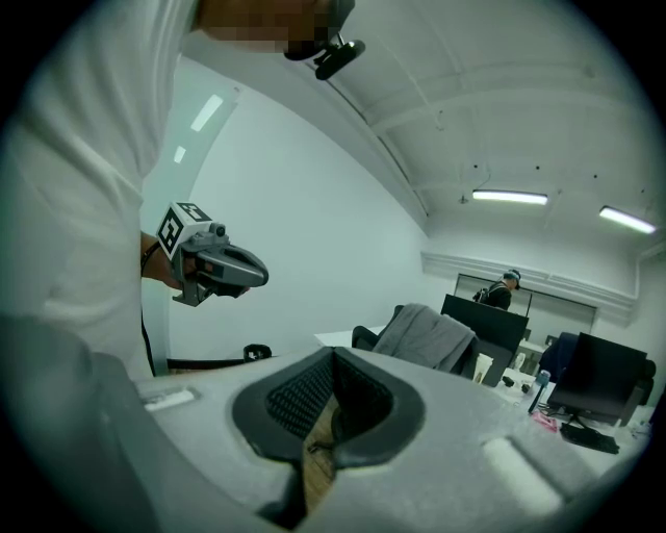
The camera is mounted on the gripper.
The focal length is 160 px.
The difference in camera distance, the spot at (198, 320) minus the spot at (425, 337), is 28.7 in.
The distance of the spot at (424, 355) from the spot at (198, 320) is about 64.5 in.
The estimated depth of the spot at (424, 355) from the camera is 13.4 in.
Comparing the spot at (276, 280) and the spot at (391, 124), the more distant object is the spot at (391, 124).
The camera sees the spot at (285, 316) at a depth of 64.6 in.
